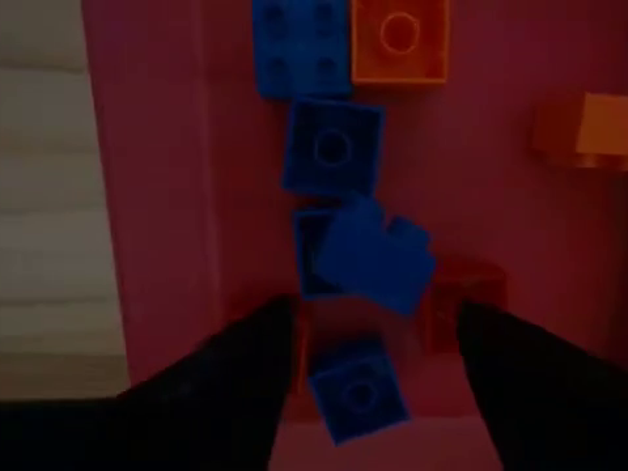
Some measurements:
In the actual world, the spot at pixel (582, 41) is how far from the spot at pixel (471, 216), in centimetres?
It's about 7.9 cm.
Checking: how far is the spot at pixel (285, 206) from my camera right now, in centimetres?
Its depth is about 17.5 cm.
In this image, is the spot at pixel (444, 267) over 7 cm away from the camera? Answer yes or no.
yes
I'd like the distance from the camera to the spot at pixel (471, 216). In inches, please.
Its depth is about 6.8 in.
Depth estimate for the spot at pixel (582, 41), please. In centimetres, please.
15.8 cm or so.
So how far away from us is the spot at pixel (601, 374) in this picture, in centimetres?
It's roughly 6.3 cm from the lens.
